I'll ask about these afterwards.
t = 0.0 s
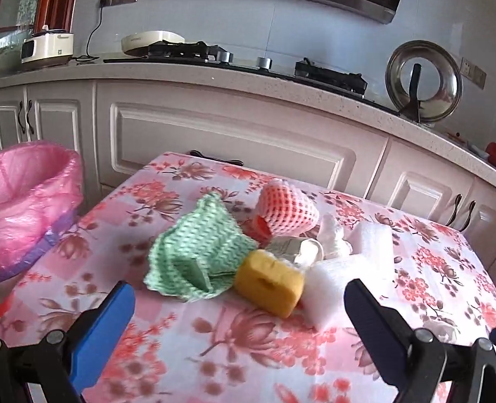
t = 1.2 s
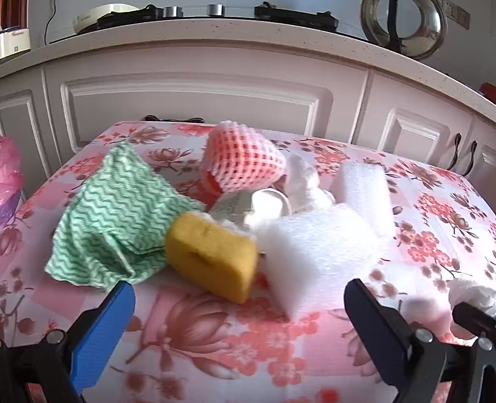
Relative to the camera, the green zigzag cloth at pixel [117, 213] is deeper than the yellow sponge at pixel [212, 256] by 2.8 cm.
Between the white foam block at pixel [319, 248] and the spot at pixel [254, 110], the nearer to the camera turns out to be the white foam block at pixel [319, 248].
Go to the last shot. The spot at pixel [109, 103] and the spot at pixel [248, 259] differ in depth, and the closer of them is the spot at pixel [248, 259].
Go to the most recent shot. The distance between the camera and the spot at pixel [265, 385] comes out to 13.2 cm.
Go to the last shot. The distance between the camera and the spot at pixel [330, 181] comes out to 33.7 cm.
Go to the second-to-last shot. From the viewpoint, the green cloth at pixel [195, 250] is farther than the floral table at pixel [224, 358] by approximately 6.9 cm.
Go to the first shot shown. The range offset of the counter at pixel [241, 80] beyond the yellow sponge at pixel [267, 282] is 24.0 cm.
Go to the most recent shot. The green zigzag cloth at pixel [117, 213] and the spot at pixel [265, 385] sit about 16.4 cm from each other.
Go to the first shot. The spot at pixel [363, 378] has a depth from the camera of 18.8 cm.
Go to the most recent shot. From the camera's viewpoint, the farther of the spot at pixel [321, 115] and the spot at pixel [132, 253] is the spot at pixel [321, 115].
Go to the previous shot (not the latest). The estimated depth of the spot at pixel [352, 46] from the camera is 84.8 cm.
